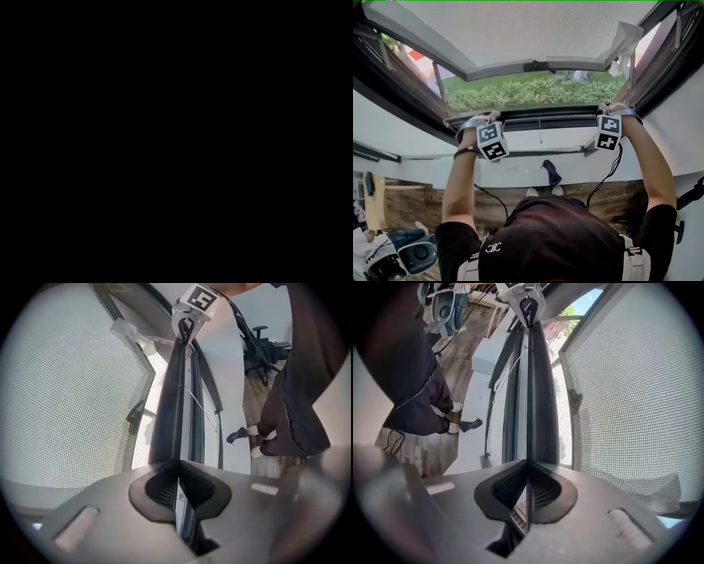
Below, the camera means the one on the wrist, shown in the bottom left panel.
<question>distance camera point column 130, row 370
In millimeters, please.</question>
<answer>359mm</answer>
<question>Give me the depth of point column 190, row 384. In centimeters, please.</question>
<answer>29.1cm</answer>
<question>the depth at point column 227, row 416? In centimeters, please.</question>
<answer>92.0cm</answer>
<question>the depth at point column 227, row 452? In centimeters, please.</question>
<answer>80.1cm</answer>
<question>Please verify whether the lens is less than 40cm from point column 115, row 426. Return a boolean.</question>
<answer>True</answer>
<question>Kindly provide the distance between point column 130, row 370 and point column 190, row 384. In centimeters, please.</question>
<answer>32.9cm</answer>
